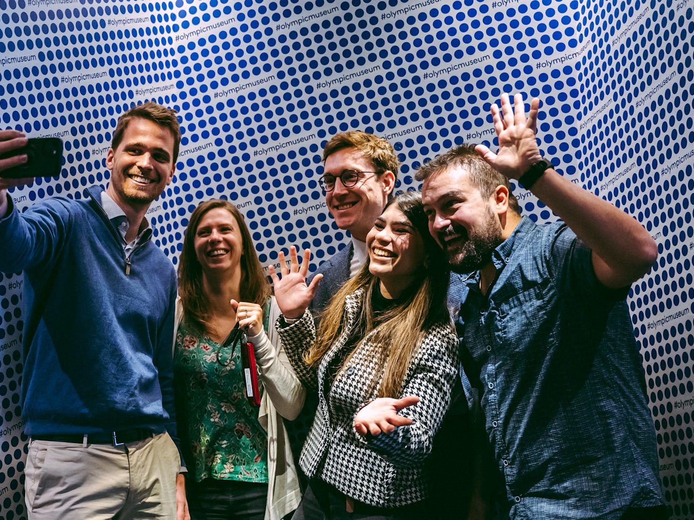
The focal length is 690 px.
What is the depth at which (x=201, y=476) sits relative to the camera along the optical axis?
311cm

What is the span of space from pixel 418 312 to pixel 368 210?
0.84m

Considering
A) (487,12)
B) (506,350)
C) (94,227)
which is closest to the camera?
(506,350)

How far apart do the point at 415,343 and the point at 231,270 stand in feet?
3.79

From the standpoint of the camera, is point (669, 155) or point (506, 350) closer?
point (506, 350)

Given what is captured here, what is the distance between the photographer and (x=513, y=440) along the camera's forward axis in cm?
242

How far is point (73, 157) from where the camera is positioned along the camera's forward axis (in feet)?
11.5

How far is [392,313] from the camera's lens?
285 cm

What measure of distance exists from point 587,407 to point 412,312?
2.45ft

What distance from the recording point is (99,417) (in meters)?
2.77

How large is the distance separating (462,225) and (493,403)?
2.18ft

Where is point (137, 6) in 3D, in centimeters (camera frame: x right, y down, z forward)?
(-123, -149, 402)

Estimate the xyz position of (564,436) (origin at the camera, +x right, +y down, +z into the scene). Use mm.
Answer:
(721, 588, 2351)

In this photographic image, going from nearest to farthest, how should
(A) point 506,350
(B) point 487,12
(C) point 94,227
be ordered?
(A) point 506,350
(C) point 94,227
(B) point 487,12

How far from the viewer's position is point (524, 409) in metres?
2.42

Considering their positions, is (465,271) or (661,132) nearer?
(465,271)

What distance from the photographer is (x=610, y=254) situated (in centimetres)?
211

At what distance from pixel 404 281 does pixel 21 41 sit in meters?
2.16

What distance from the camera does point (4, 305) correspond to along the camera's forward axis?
3.02 meters

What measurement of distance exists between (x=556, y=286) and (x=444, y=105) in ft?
5.87

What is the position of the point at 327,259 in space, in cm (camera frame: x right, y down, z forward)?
(-11, 0, 389)

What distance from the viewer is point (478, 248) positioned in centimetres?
262

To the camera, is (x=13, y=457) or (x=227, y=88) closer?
(x=13, y=457)
